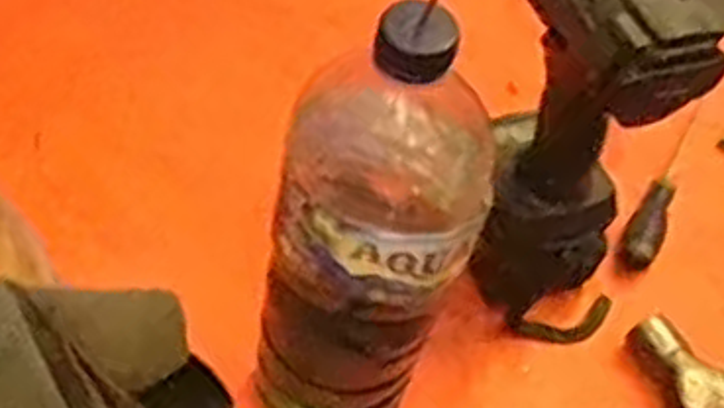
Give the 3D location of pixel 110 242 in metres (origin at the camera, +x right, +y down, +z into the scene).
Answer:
(-0.170, 0.027, 0.745)

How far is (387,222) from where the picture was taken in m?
0.481

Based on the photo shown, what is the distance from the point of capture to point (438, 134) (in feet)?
1.728

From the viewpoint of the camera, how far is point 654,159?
827 millimetres

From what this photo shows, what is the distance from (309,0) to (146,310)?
66.6 cm

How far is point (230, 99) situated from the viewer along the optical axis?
828 millimetres

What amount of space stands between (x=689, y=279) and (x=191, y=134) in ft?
1.153

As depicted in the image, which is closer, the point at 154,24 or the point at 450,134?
the point at 450,134

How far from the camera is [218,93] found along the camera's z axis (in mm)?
827

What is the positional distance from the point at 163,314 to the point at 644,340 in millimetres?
532

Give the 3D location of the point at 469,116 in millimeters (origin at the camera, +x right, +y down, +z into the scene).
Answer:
(46, -38, 496)

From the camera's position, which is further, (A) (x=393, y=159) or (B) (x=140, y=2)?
(B) (x=140, y=2)

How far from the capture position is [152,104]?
80.6 cm

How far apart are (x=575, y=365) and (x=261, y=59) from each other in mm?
321

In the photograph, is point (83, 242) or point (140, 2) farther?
point (140, 2)

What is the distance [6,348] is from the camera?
213mm

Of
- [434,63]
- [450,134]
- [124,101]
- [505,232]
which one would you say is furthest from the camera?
[124,101]

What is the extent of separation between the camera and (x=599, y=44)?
570 millimetres

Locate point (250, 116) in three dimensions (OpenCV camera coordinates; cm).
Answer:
(-8.3, -6.5, 82.2)

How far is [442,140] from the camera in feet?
1.733

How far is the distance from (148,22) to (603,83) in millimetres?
402

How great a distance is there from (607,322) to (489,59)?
0.739ft

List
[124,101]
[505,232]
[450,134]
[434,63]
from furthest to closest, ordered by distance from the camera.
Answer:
1. [124,101]
2. [505,232]
3. [450,134]
4. [434,63]
